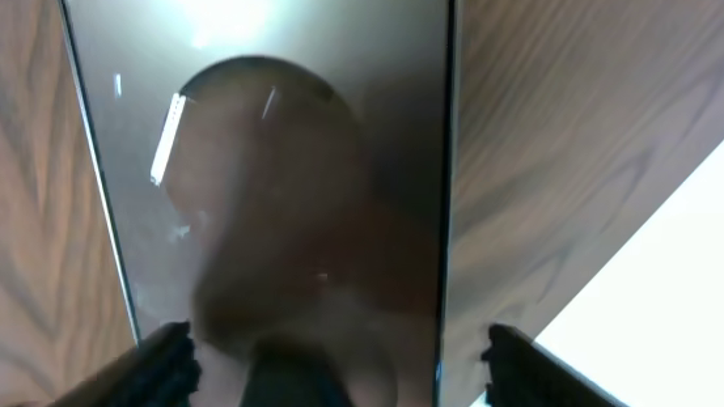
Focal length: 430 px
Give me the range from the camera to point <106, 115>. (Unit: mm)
~189 mm
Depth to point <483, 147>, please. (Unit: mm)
~291 mm
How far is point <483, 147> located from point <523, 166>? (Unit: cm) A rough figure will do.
~5 cm
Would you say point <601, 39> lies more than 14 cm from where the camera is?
Yep
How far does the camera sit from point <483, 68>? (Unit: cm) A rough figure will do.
~25 cm
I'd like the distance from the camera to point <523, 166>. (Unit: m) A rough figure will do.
~0.32 m
